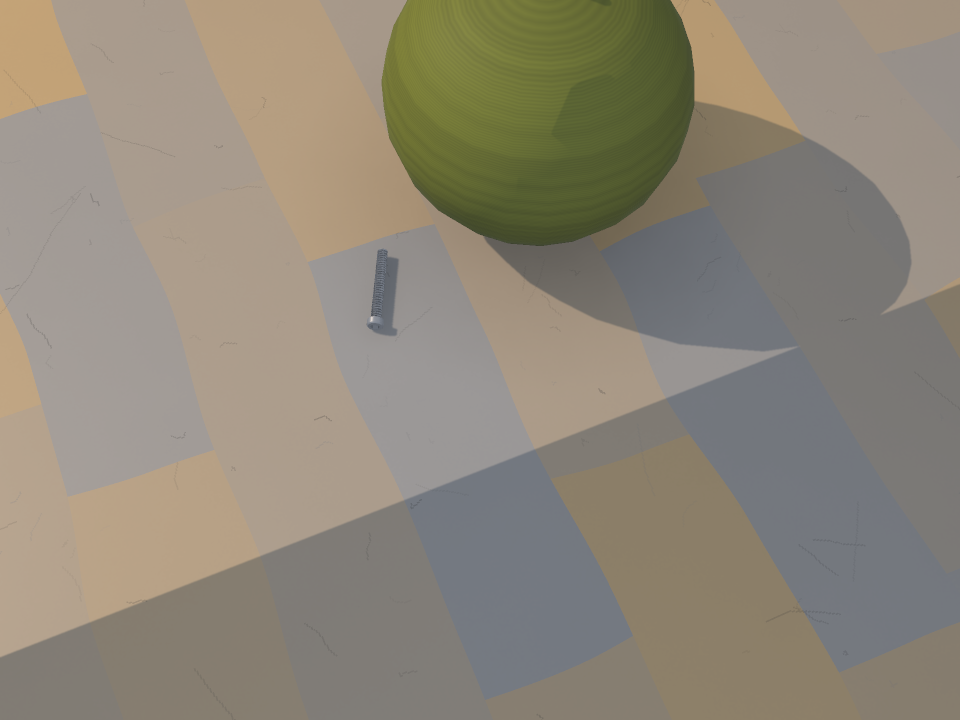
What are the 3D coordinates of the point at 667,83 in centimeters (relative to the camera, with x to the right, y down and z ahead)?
(4.6, -6.7, 28.8)

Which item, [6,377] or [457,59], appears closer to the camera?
[457,59]

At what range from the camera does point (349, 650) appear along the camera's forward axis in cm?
28.3

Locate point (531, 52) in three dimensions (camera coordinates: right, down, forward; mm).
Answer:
(12, -72, 276)

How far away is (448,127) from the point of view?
286 millimetres

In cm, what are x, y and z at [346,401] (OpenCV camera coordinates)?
(-3.5, 1.1, 31.4)

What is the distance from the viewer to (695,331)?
1.067 ft

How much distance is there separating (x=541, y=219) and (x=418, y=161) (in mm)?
35

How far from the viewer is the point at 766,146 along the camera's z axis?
1.167 ft

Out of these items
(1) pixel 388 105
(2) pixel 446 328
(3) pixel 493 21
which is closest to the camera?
(3) pixel 493 21

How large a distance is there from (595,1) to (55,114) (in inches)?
6.89

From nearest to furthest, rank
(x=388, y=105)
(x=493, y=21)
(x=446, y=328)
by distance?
(x=493, y=21) < (x=388, y=105) < (x=446, y=328)

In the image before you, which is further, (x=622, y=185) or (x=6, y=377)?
(x=6, y=377)

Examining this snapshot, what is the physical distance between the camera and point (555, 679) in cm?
28.0

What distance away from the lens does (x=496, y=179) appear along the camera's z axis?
0.288m

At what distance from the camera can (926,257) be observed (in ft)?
1.107

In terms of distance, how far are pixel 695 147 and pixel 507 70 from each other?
9.8cm

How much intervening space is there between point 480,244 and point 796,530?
0.117 metres

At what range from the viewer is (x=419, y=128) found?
11.51 inches

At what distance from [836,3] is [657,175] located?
128mm

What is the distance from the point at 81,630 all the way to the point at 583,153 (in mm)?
166

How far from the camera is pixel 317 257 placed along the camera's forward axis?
33.6 centimetres
